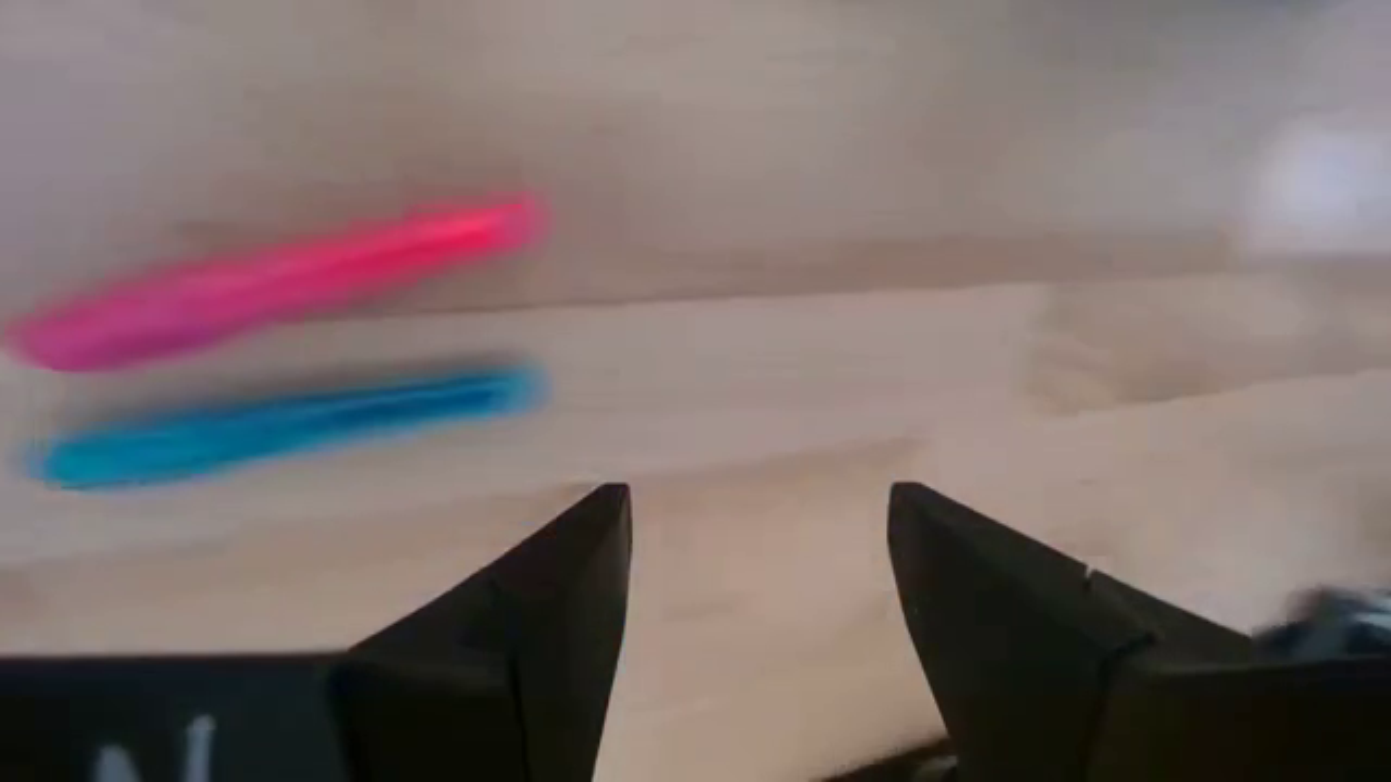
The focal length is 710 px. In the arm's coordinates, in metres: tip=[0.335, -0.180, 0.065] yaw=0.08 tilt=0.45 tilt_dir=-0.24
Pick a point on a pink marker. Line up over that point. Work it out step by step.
Pink marker: at (272, 276)
Where the gripper would land: (624, 357)
Gap right in the picture ≈ -0.065 m
Gap up in the picture ≈ 0.029 m
Picture right, in the arm's axes = (cos(yaw), sin(yaw)) = (cos(0.08), sin(0.08)) = (0.997, 0.080)
Picture up, in the arm's axes = (-sin(yaw), cos(yaw)) = (-0.080, 0.997)
Move = gap right · picture right + gap up · picture up = -0.065 · (0.997, 0.080) + 0.029 · (-0.080, 0.997) = (-0.067, 0.024) m
New position = tip + move = (0.335, -0.180) + (-0.067, 0.024) = (0.268, -0.156) m
Distance to move = √((-0.067)² + 0.024²) = 0.071 m
Lined up to begin with (within 0.02 m)? 0.071 ≥ 0.02, so no
